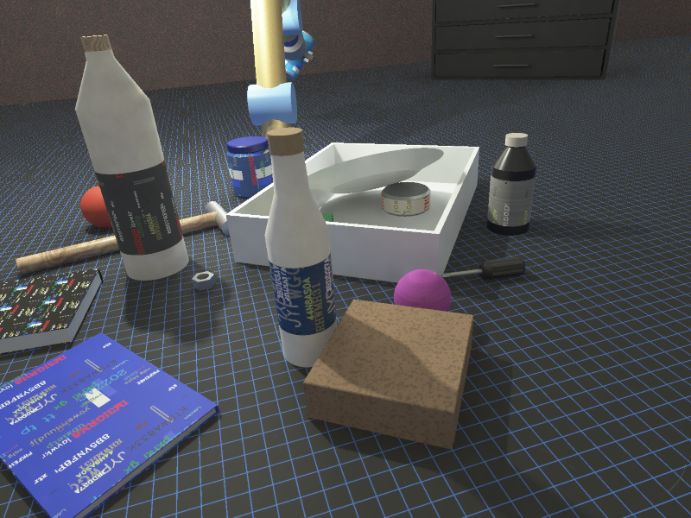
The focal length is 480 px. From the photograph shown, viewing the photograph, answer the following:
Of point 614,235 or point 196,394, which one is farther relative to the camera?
point 614,235

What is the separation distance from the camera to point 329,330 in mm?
479

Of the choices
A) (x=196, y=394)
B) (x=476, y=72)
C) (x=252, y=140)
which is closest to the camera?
(x=196, y=394)

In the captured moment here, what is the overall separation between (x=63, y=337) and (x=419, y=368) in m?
0.410

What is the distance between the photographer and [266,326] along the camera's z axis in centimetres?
55.4

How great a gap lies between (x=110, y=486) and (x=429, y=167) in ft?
2.498

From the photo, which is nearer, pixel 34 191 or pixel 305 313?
pixel 305 313

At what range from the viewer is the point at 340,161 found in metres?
1.005

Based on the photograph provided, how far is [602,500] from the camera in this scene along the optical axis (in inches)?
13.33

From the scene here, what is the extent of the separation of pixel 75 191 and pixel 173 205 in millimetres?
544

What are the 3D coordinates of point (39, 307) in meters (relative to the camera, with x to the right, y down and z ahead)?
(-0.374, 0.060, 0.585)

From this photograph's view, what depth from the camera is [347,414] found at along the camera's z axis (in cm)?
40.6

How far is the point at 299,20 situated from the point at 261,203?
1.924 feet

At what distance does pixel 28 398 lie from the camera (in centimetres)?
45.9

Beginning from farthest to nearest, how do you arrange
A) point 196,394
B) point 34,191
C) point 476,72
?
1. point 476,72
2. point 34,191
3. point 196,394

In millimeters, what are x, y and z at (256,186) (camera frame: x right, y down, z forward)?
(-173, -141, 935)

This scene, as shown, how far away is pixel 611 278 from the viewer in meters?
0.599

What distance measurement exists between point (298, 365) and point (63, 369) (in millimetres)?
243

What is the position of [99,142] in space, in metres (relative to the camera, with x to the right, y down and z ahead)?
(-0.300, -0.143, 0.585)

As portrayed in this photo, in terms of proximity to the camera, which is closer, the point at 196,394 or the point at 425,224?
the point at 196,394

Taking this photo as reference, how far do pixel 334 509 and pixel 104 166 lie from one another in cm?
48.9

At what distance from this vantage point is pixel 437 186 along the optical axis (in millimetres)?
934

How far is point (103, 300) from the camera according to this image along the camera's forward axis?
0.633 metres
